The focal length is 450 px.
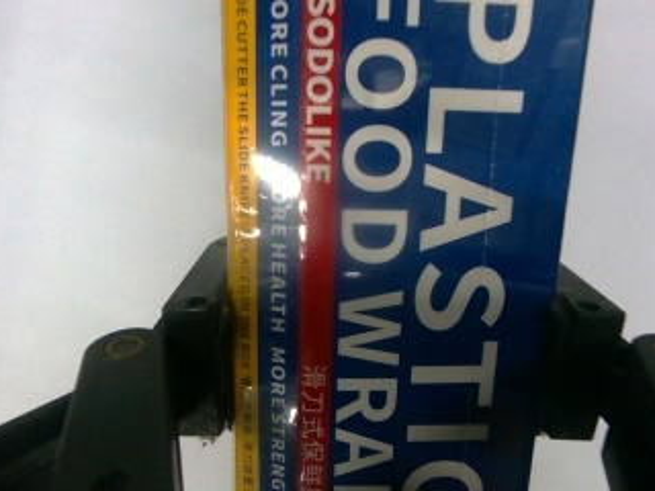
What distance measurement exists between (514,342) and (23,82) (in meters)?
0.251

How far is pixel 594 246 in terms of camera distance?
22.5 cm

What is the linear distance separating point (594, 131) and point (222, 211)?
0.191 meters

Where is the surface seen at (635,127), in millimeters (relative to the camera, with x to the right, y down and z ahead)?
(155, -59, 223)

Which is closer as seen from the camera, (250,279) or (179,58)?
(250,279)

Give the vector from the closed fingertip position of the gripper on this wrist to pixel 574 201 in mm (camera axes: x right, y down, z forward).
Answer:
(116, -31, 112)

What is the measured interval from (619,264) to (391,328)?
0.197m

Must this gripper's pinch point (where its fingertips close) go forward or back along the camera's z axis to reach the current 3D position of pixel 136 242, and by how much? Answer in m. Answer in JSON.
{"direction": "forward", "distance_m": 0.109}

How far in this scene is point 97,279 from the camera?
221 mm

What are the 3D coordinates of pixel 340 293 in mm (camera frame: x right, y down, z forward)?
(2, 9, 81)

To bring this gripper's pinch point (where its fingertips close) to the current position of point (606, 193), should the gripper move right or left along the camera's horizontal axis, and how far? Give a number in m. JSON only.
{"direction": "right", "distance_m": 0.133}

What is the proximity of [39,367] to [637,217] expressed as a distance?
31.2cm

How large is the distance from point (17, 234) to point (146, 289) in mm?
71

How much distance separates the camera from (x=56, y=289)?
22.1 centimetres

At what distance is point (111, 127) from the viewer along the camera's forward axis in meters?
0.220

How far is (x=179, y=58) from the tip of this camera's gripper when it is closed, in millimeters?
169

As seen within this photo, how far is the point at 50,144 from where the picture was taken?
0.220 meters

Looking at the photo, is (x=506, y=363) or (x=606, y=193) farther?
(x=606, y=193)

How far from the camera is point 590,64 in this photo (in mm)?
222

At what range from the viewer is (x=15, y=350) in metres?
0.222

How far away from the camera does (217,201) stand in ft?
0.726

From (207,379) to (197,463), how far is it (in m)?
0.184

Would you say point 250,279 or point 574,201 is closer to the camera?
point 250,279

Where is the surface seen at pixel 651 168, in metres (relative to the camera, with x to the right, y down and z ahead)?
(0.164, -0.039, 0.224)

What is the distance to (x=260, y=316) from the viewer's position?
0.255ft
